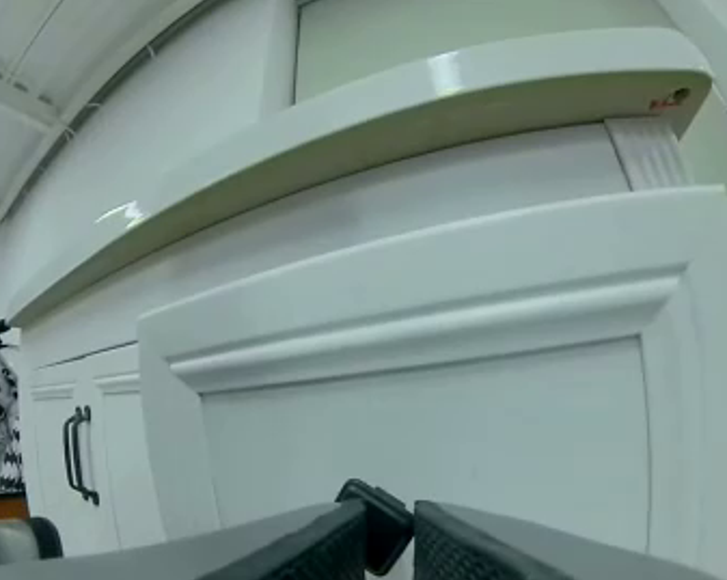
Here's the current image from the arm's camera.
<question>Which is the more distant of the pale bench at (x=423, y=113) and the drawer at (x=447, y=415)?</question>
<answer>the pale bench</answer>
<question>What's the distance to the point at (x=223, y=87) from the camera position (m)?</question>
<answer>1.231 m</answer>
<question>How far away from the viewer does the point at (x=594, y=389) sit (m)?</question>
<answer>0.095 m</answer>
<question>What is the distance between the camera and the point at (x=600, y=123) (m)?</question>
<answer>0.181 m</answer>
